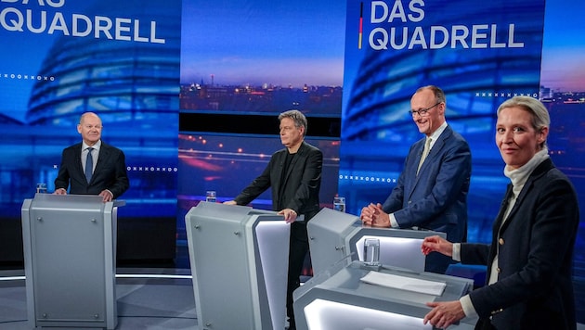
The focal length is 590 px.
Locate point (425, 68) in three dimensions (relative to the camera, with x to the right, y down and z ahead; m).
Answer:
(1.21, -0.88, 5.38)

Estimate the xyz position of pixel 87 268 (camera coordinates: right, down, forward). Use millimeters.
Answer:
(-1392, 704, 4020)

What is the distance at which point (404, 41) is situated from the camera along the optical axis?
545 centimetres

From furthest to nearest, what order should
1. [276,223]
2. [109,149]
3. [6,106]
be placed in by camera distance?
[6,106] > [109,149] > [276,223]

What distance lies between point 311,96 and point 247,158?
38.2 inches

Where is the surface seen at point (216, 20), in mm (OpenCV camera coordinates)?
(-811, -1547, 6336)

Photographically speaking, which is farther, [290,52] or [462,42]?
[290,52]

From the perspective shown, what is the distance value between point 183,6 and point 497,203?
3767 mm

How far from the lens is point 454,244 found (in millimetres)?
2248

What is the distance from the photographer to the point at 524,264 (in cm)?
178

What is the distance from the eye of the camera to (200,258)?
391cm

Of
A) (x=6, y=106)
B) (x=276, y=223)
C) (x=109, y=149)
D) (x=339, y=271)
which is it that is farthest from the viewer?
(x=6, y=106)

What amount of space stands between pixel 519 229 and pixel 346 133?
3965 mm

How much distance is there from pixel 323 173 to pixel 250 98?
3.73ft

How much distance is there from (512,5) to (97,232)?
3838 millimetres

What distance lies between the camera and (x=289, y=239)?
3.97m

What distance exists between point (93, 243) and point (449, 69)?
11.0 ft

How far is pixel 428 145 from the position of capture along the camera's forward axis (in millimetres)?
3295

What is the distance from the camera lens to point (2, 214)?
19.2 feet

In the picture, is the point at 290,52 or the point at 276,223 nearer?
the point at 276,223

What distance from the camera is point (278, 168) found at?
14.1 ft

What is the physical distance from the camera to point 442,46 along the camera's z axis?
530cm

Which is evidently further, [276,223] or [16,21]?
[16,21]
